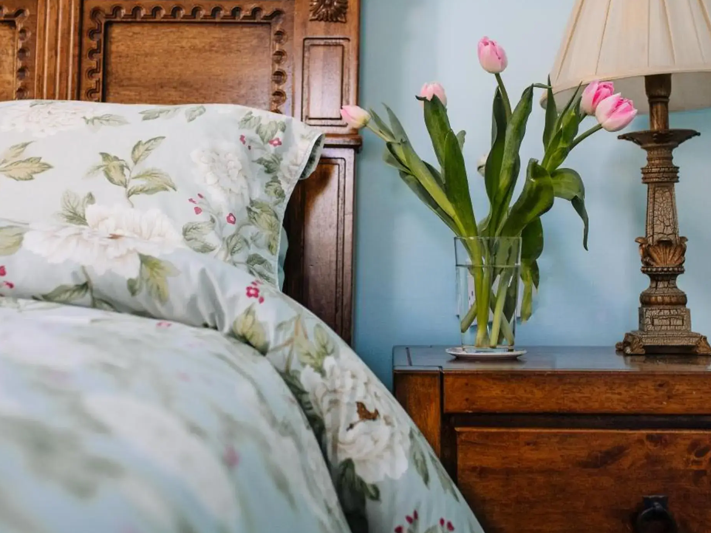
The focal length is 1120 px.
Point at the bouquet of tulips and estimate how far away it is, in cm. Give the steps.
Position in the image: (499, 183)
Edges: (481, 345), (504, 51)
Size in pixels = sqrt((504 - 481)**2 + (345 - 51)**2) = 295 px
Real size ~ 39.8 cm
Distance = focal length * real size / size in pixels = 1120 * 39.8 / 295 = 151.1 cm
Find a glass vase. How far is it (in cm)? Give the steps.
Position in the image: (488, 291)
Edges: (488, 351), (489, 237)
Size in pixels = sqrt((489 - 488)**2 + (351 - 237)**2) = 114 px
Real size ~ 15.1 cm
Distance = focal length * real size / size in pixels = 1120 * 15.1 / 114 = 148.4 cm
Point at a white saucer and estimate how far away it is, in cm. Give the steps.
Position in the image: (485, 353)
Edges: (446, 351), (524, 355)
Size in pixels = sqrt((524 - 446)**2 + (355 - 351)**2) = 78 px
Real size ~ 10.2 cm
Distance = focal length * real size / size in pixels = 1120 * 10.2 / 78 = 146.5 cm
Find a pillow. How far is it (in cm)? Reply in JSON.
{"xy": [71, 171], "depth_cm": 137.1}
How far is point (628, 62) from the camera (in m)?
1.47
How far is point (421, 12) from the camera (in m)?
1.79
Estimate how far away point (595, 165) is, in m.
1.77
